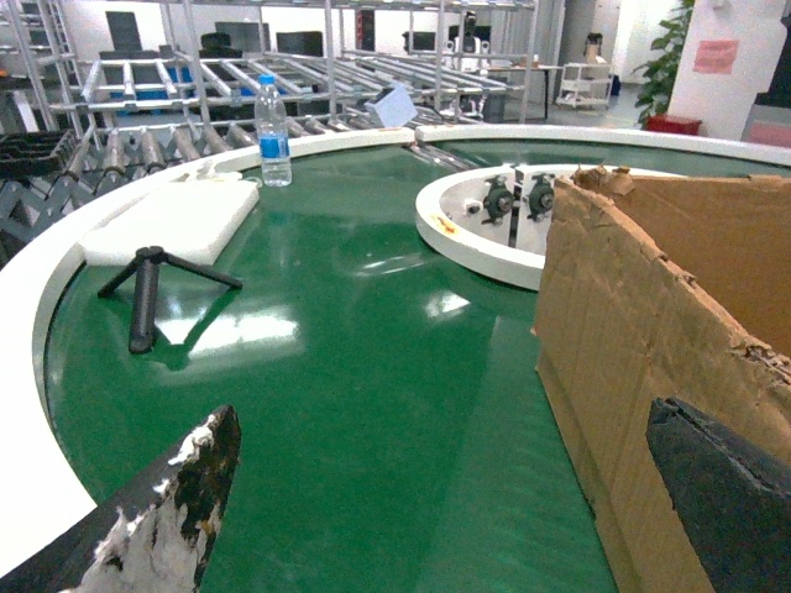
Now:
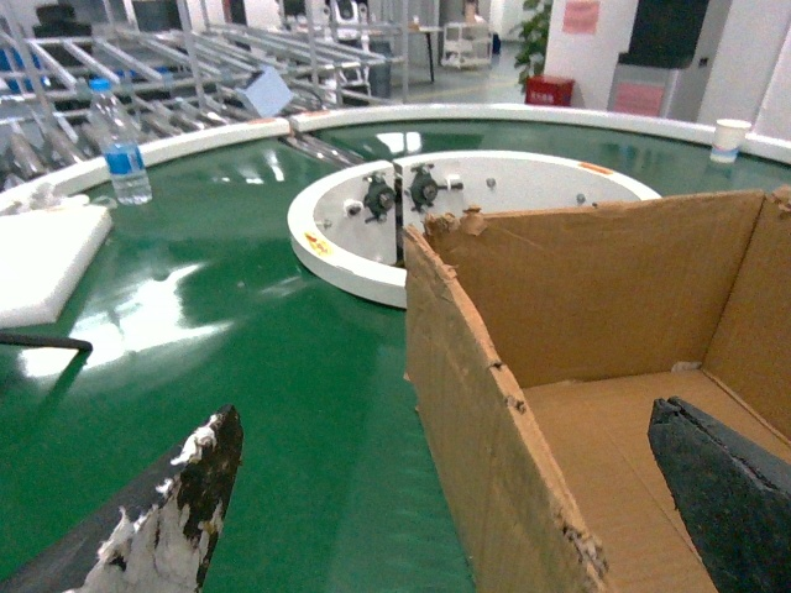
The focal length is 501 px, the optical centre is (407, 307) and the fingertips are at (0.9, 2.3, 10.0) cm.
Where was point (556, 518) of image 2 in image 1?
[737, 348]
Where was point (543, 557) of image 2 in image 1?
[714, 400]
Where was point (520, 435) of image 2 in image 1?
[695, 298]
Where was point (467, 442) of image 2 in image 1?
[613, 356]
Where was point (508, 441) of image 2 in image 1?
[676, 313]
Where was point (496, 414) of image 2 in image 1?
[660, 299]
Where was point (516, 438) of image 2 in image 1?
[688, 302]
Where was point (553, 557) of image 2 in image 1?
[728, 390]
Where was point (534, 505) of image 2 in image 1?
[706, 358]
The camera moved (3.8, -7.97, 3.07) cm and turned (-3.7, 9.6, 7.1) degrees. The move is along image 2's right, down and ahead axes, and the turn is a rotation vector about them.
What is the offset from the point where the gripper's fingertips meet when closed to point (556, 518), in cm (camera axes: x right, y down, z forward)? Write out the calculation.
In image 1: (737, 348)
Lens distortion: small
Without the rotation = (737, 348) rotated by (3.7, -9.6, -7.1) degrees = (628, 281)
Parallax in y = 281 - 518 = -237 px
Pixels from centre = 281 - 307 = -26 px
Depth = (focal length × move down - pixels from centre × move ahead) / parallax = (501 × (-7.97) - (-26) × 3.07) / (-237) = (-3992.97 - (-79.82)) / (-237) = -3913.15 / (-237) = 16.5 cm
Right of the camera = (x - centre x) × depth / focal length = (556 - 407) × 16.5 / 501 = 4.9 cm
Down from the camera = (y - centre y) × depth / focal length = (518 - 307) × 16.5 / 501 = 6.9 cm
From the fingertips = (right, down, depth) - fingertips = (4.9, 6.9, 16.5) - (0.9, 2.3, 10.0) = (4.0, 4.6, 6.5) cm
Would the fingertips close on that exact spot? no
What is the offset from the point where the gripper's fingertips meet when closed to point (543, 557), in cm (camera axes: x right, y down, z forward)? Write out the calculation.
In image 1: (714, 400)
Lens distortion: small
Without the rotation = (714, 400) rotated by (3.7, -9.6, -7.1) degrees = (613, 330)
Parallax in y = 330 - 557 = -227 px
Pixels from centre = 330 - 307 = 23 px
Depth = (focal length × move down - pixels from centre × move ahead) / parallax = (501 × (-7.97) - 23 × 3.07) / (-227) = (-3992.97 - 70.61) / (-227) = -4063.58 / (-227) = 17.9 cm
Right of the camera = (x - centre x) × depth / focal length = (543 - 407) × 17.9 / 501 = 4.9 cm
Down from the camera = (y - centre y) × depth / focal length = (557 - 307) × 17.9 / 501 = 8.9 cm
From the fingertips = (right, down, depth) - fingertips = (4.9, 8.9, 17.9) - (0.9, 2.3, 10.0) = (4.0, 6.6, 7.9) cm
Would the fingertips close on that exact spot? no
